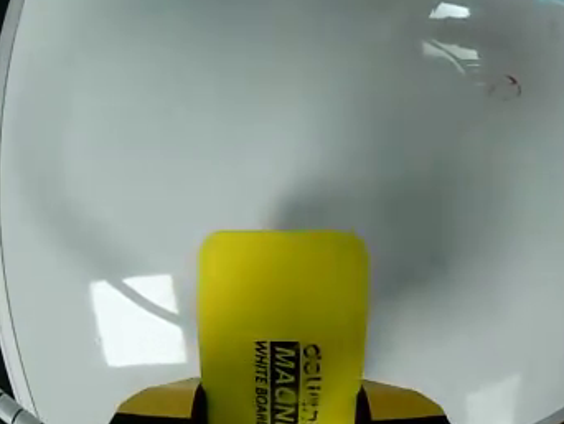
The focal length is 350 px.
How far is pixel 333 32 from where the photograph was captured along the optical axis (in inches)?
7.47

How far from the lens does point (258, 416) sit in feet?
0.28

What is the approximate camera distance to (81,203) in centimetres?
17.4

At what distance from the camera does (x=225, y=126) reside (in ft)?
0.60

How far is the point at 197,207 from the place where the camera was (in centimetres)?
17.8

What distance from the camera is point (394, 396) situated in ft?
0.27

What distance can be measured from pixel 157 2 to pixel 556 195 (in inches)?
11.94

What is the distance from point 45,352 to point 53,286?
45 mm

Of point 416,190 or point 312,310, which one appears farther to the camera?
point 416,190

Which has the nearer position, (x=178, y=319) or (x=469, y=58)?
(x=178, y=319)

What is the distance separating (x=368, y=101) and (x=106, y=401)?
0.24 m

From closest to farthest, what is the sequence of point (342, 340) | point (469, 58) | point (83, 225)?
point (342, 340) < point (83, 225) < point (469, 58)

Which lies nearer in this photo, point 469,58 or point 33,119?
point 33,119

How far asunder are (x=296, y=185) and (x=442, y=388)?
0.16m

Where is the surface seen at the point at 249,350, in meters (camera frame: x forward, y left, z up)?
(0.086, 0.009, -0.036)

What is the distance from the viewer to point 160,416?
0.235 feet

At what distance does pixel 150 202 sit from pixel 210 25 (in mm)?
110

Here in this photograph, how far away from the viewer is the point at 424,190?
7.36 inches

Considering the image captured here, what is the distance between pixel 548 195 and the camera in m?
0.19

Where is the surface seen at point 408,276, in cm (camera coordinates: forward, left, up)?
(18.4, -7.1, -3.5)

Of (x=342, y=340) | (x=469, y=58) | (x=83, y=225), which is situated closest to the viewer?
(x=342, y=340)

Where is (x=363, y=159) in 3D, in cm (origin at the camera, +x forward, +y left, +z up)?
(18.6, -4.5, 2.9)

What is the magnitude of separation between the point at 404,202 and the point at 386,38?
10.3 cm
